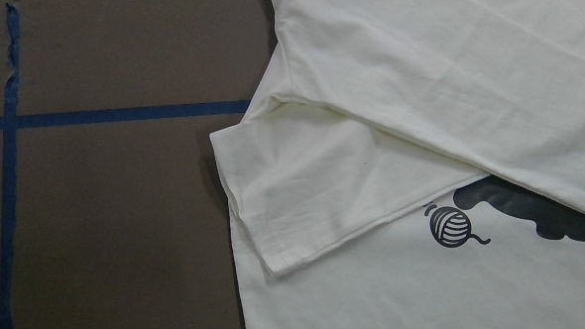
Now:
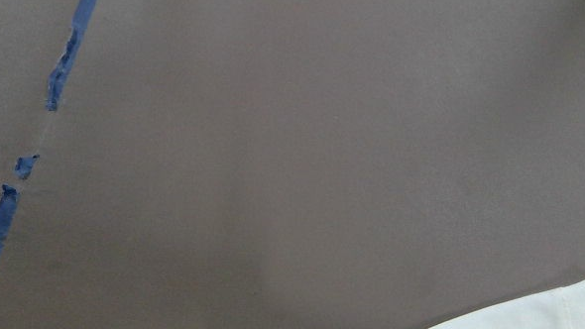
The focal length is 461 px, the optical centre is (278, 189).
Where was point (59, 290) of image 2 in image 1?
[66, 57]
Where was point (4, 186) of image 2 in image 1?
[7, 5]
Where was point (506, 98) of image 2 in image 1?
out of view
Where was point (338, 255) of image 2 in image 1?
[237, 0]
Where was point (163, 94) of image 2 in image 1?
out of view
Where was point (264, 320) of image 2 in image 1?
[200, 46]
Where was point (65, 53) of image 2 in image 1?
out of view
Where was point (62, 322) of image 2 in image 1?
[75, 74]
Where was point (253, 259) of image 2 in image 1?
[183, 14]
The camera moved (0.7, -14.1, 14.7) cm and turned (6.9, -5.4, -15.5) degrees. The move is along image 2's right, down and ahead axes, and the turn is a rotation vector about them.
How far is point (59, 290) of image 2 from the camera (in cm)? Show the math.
Match in image 1: (66, 57)
Lens distortion: small
Corrected for the turn = (66, 57) rotated by (-6.9, 5.4, 15.5) degrees = (154, 76)
Shift in y = 76 - 290 = -214 px
Pixels from centre = 76 - 189 = -113 px
Depth = (focal length * move down - pixels from centre * move ahead) / shift = (461 * (-14.1) - (-113) * 14.7) / (-214) = (-6500.1 - (-1661.1)) / (-214) = -4839 / (-214) = 22.6 cm
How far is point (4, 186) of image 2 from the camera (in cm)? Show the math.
Match in image 1: (7, 5)
Lens distortion: small
Corrected for the turn = (7, 5) rotated by (-6.9, 5.4, 15.5) degrees = (118, 19)
Shift in y = 19 - 186 = -167 px
Pixels from centre = 19 - 189 = -170 px
Depth = (focal length * move down - pixels from centre * move ahead) / shift = (461 * (-14.1) - (-170) * 14.7) / (-167) = (-6500.1 - (-2499)) / (-167) = -4001.1 / (-167) = 24.0 cm
